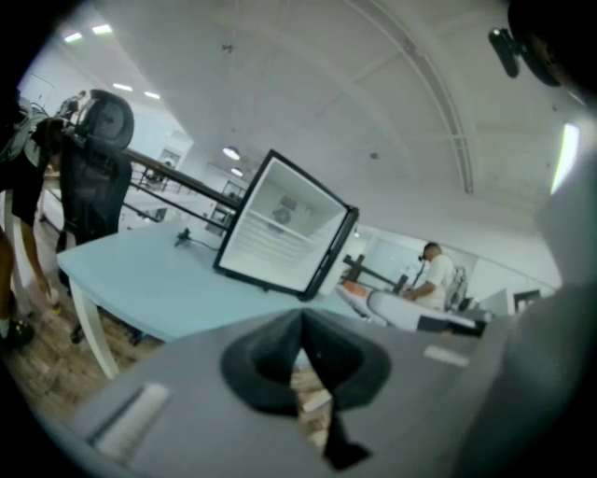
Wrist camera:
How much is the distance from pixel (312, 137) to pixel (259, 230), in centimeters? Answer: 258.7 cm.
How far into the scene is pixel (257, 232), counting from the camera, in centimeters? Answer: 65.3 cm.
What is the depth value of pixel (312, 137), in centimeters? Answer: 234.4 cm.
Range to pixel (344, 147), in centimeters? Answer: 225.9 cm.
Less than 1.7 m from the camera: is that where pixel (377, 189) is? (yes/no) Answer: No.
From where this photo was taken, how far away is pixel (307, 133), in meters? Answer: 2.304 m.
